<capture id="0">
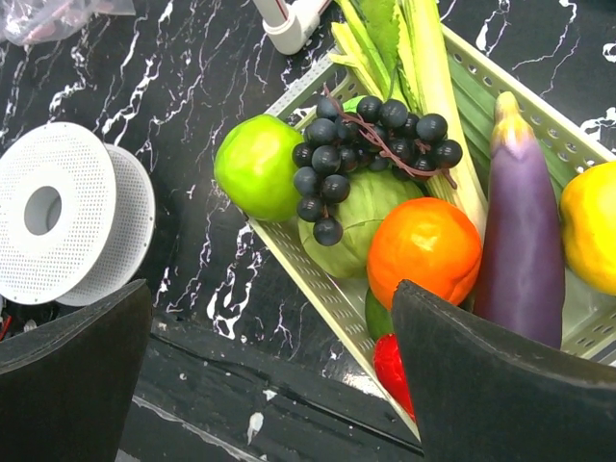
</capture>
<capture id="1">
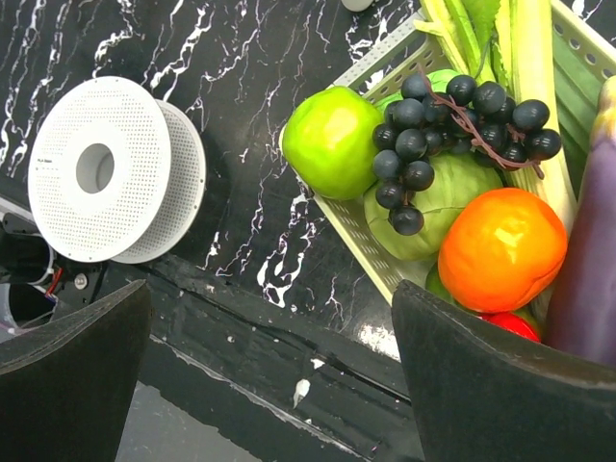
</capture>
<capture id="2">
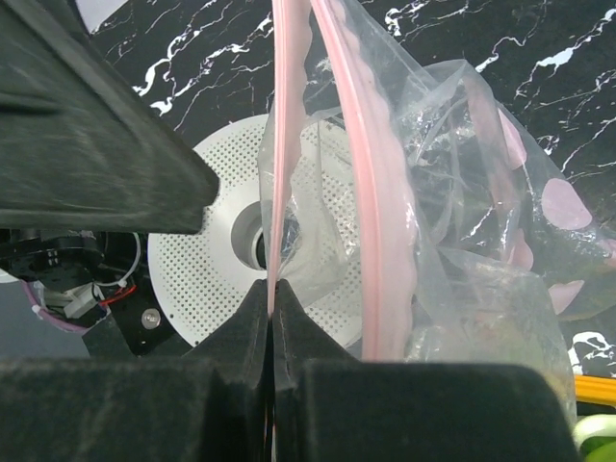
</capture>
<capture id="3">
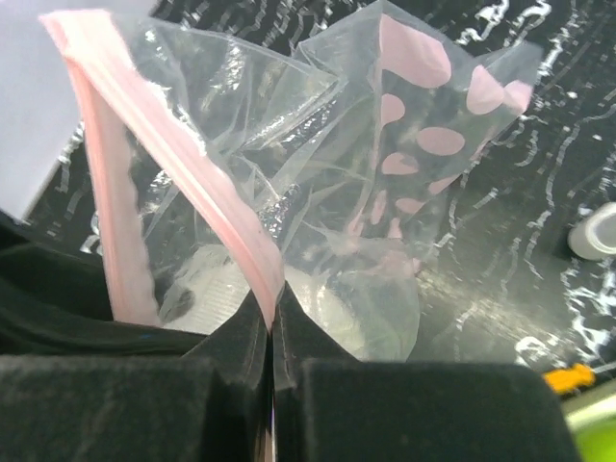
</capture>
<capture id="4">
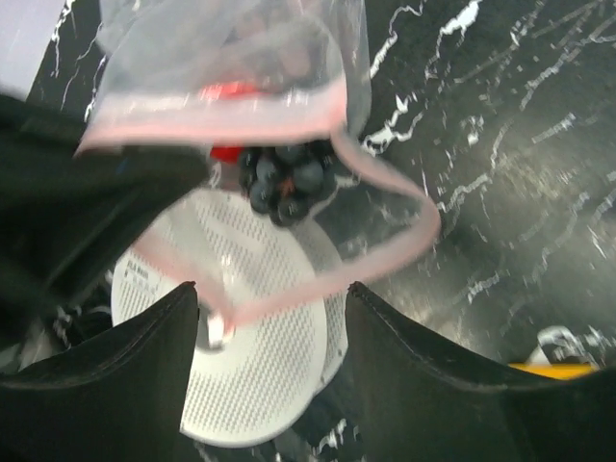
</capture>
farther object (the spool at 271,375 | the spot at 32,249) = the spool at 271,375
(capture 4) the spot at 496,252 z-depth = 30.3 cm
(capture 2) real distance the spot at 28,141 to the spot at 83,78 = 1.6 cm
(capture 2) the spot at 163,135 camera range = 8.0 cm
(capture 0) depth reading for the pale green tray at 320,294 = 32.3 cm
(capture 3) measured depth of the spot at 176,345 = 13.3 cm
